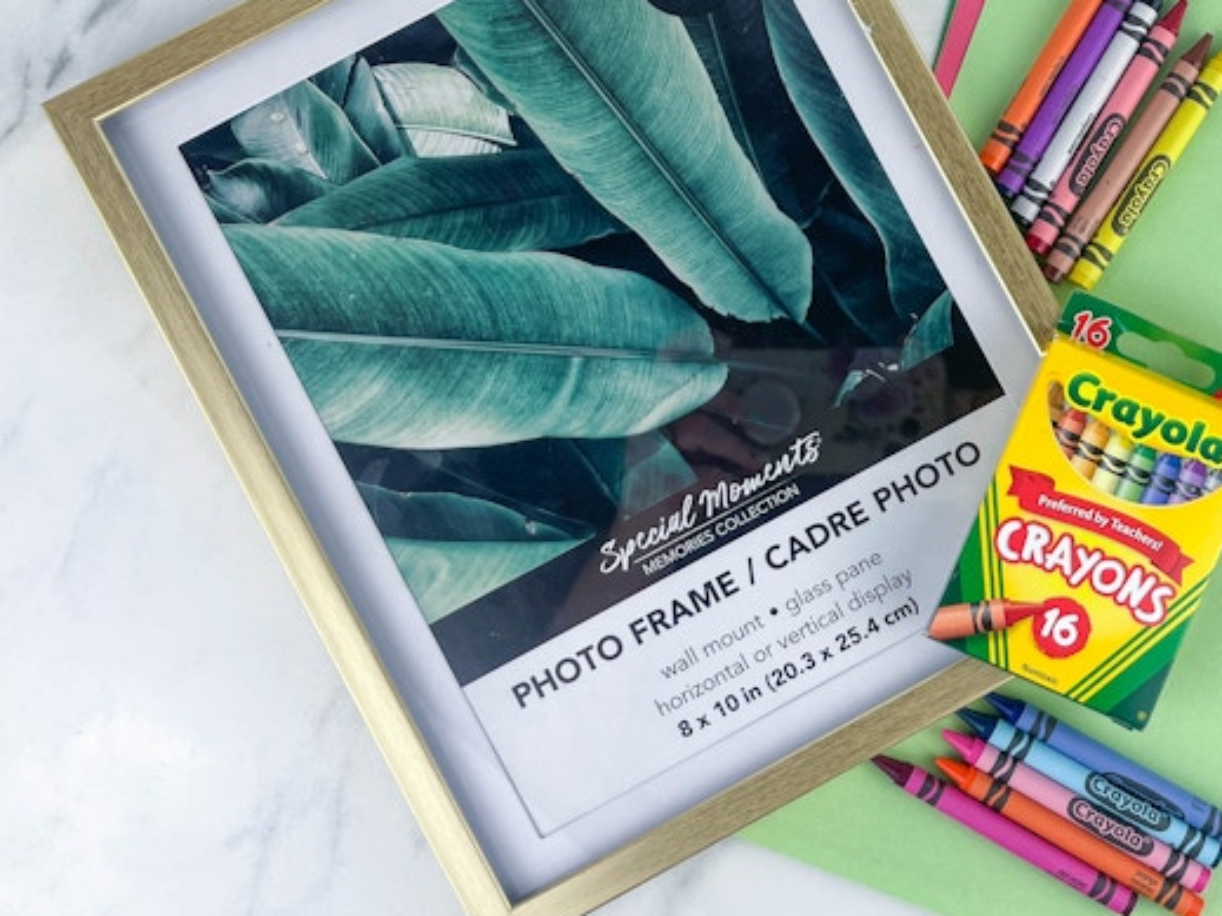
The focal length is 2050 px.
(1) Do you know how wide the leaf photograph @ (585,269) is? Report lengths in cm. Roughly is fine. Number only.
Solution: 19
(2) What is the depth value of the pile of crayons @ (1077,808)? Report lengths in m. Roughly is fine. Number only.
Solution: 0.65
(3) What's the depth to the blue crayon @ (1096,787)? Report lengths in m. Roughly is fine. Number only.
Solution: 0.65
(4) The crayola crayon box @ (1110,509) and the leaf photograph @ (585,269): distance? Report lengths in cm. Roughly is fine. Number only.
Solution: 18
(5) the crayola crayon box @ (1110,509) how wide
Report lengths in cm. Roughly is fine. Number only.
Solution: 7
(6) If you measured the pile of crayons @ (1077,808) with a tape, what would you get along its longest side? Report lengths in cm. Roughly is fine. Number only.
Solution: 11
